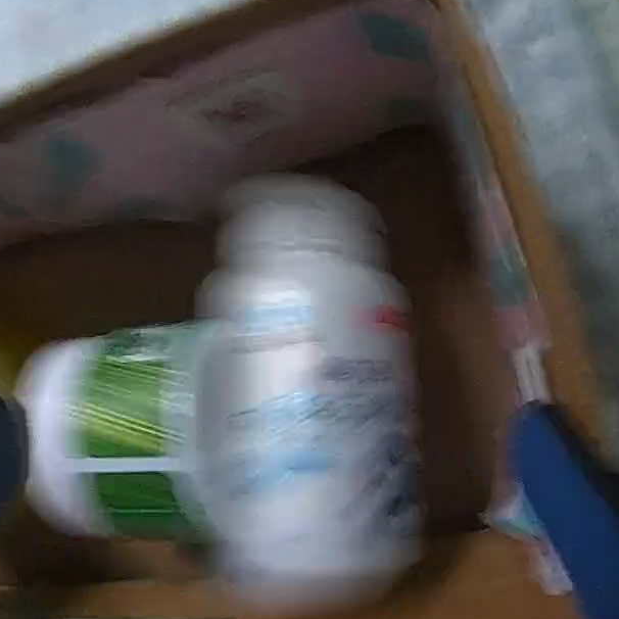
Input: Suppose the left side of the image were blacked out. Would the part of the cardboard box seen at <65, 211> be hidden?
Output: yes
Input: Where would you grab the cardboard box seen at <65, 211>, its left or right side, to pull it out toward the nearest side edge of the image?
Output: left
